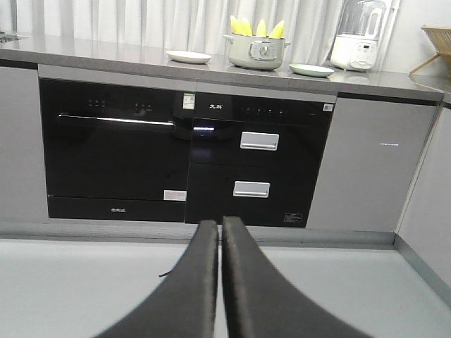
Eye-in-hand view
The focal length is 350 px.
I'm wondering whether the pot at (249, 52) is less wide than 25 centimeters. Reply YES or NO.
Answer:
YES
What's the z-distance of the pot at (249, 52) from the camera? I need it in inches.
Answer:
57.1 inches from the camera.
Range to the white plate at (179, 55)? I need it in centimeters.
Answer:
Around 144.1 centimeters.
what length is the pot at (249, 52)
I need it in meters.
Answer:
Approximately 0.229 meters.
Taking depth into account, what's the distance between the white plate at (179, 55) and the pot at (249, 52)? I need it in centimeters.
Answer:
About 29.2 centimeters, straight-line.
